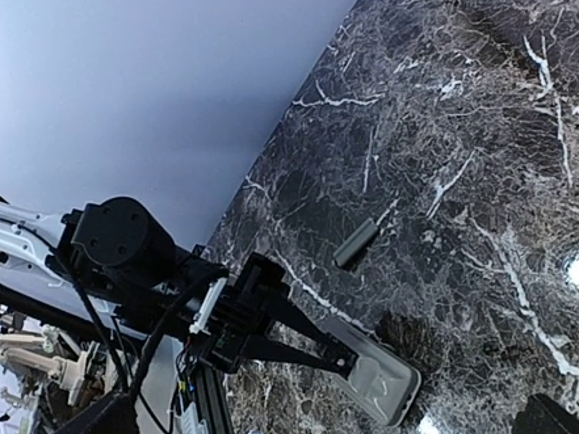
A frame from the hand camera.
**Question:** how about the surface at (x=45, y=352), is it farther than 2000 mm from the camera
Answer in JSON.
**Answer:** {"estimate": false}

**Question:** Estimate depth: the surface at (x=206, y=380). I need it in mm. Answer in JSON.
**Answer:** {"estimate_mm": 619}

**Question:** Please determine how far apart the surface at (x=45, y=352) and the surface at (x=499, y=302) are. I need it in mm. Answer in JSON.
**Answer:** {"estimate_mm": 1504}

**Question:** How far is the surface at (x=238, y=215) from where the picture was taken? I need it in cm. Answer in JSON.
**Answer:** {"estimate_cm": 78}

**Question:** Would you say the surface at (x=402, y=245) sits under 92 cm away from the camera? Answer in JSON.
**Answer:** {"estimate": true}

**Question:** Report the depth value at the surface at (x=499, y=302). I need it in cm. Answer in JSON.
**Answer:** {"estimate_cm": 28}

